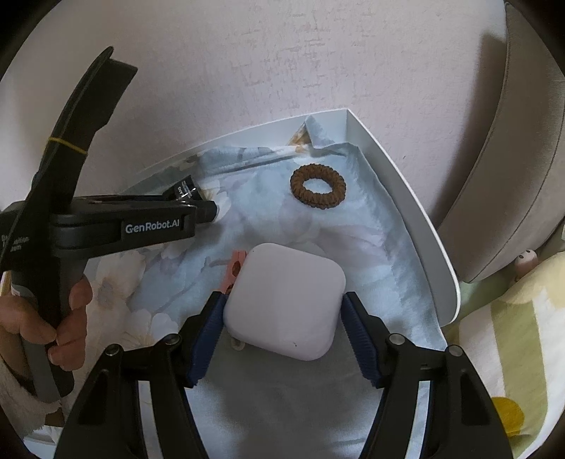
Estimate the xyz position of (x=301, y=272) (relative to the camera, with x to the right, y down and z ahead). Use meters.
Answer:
(0.012, 0.018, 0.122)

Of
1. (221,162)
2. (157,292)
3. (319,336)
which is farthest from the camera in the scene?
(221,162)

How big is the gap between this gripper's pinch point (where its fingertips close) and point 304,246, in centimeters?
5.2

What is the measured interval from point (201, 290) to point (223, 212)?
0.08 metres

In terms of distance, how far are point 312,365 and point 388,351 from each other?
0.07 meters

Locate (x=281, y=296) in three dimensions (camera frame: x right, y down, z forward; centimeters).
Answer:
(0.0, 3.0, 11.5)

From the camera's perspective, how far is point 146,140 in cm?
20.1

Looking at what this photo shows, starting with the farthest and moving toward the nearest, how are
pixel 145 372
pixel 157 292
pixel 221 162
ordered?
pixel 221 162 > pixel 157 292 > pixel 145 372

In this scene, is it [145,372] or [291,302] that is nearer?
[145,372]

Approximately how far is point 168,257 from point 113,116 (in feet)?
0.59

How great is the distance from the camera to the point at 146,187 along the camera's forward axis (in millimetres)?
258

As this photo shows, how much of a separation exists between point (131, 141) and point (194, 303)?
0.21 m

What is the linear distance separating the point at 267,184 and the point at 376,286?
137 mm

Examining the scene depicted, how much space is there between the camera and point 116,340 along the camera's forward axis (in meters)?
0.14

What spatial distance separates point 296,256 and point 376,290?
0.205 ft

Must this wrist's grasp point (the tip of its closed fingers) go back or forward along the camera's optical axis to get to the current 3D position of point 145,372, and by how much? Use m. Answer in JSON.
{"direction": "back", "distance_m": 0.073}

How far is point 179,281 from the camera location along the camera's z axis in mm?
164

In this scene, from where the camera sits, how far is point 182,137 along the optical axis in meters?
0.20

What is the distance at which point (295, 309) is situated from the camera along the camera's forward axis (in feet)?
0.36

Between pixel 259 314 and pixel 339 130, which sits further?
pixel 339 130

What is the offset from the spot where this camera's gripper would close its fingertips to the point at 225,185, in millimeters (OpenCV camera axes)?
(-61, -95, 92)

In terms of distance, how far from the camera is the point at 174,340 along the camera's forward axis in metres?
0.07

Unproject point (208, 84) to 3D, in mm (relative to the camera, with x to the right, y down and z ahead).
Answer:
(-69, -148, 161)

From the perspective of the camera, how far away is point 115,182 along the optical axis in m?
0.24

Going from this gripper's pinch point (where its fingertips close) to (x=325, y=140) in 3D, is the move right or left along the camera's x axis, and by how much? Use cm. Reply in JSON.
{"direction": "right", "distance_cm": 4.7}

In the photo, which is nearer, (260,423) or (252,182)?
(260,423)

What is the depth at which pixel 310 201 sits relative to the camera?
18.5cm
